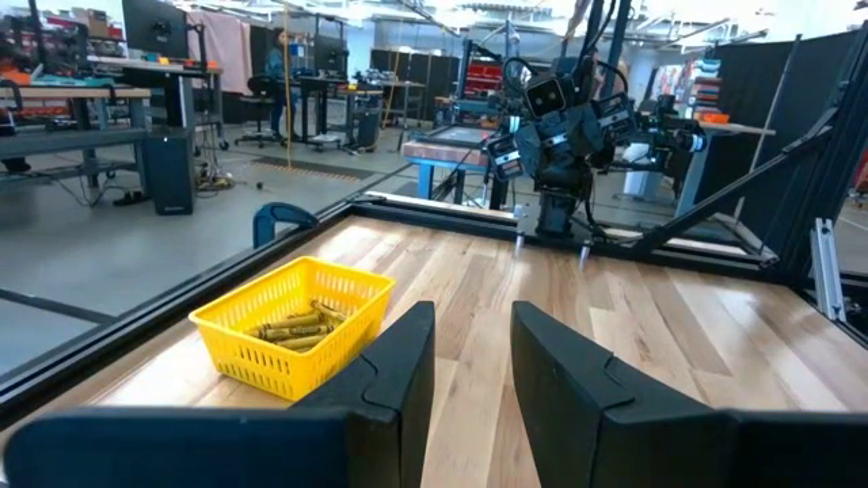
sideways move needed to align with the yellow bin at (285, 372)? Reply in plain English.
The sideways correction needed to align the end effector with the yellow bin at (285, 372) is 12.4 centimeters to the left.
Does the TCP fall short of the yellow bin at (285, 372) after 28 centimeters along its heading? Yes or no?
no
